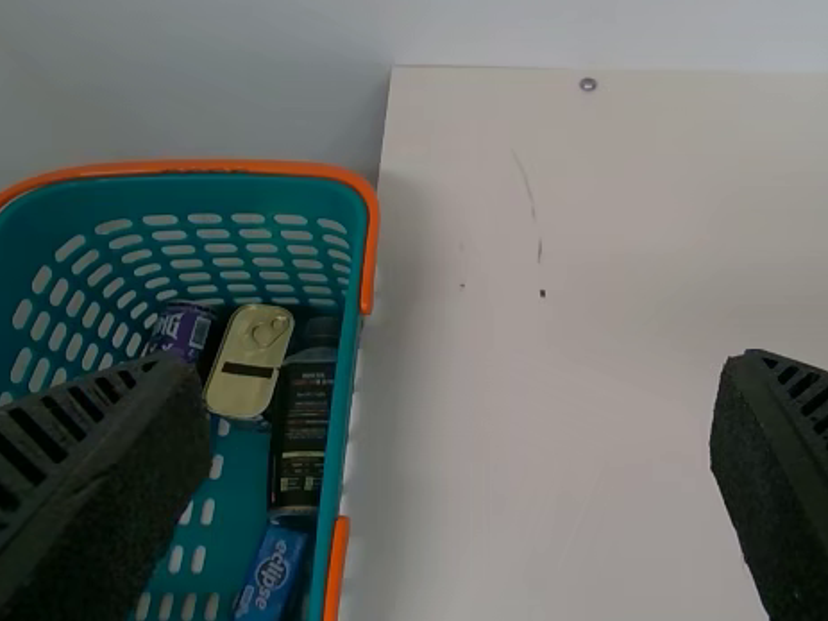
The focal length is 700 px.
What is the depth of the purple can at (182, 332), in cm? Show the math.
Real span ~ 4.4 cm
Endpoints: (156, 324), (207, 341)
Apparent span = sqrt((207 - 156)**2 + (341 - 324)**2) = 54 px
Distance = focal length * real span / apparent span = 700 * 4.4 / 54 = 57.0 cm
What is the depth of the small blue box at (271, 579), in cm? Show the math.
Real span ~ 3.8 cm
Endpoints: (249, 570), (294, 589)
Apparent span = sqrt((294 - 249)**2 + (589 - 570)**2) = 49 px
Distance = focal length * real span / apparent span = 700 * 3.8 / 49 = 54.3 cm
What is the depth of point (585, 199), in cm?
54.7
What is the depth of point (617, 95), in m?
0.60
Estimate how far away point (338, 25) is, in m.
0.57
